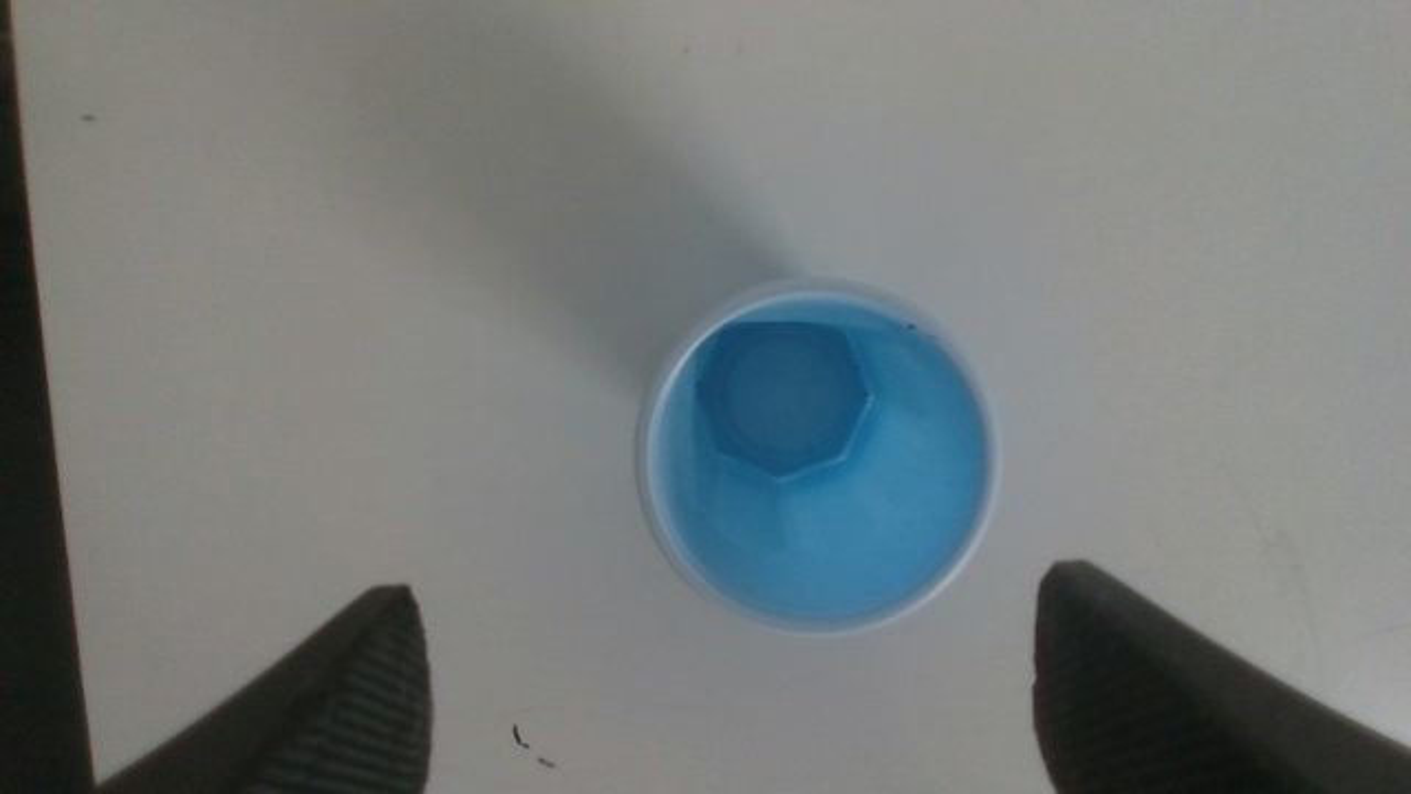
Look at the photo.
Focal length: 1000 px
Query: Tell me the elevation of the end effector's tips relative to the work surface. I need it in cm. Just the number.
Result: 15.5
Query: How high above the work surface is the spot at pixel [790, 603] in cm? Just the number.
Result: 8.0
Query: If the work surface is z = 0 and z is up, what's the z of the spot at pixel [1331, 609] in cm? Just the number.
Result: 0.0
